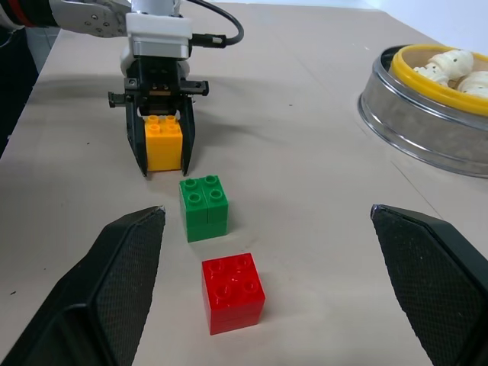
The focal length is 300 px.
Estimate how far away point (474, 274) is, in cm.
6.0
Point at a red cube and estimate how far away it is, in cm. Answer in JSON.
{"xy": [232, 291], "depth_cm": 16.5}
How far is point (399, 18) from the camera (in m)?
0.705
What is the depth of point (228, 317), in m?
0.167
